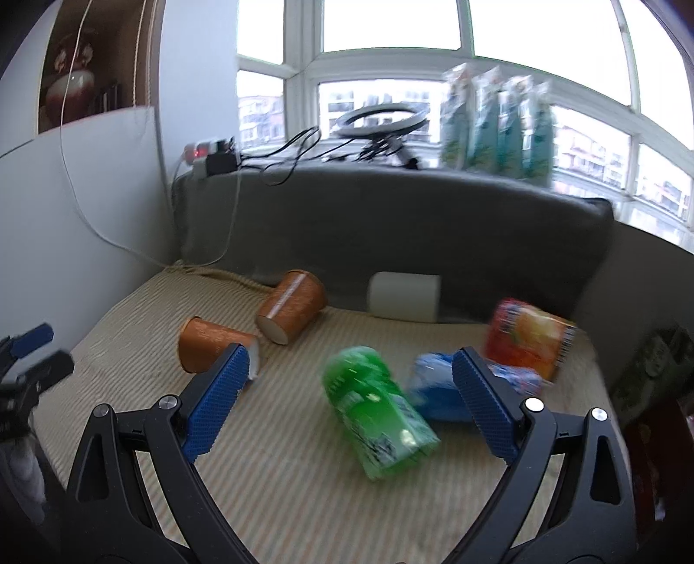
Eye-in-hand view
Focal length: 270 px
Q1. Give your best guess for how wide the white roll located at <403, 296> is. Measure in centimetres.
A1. 6.8

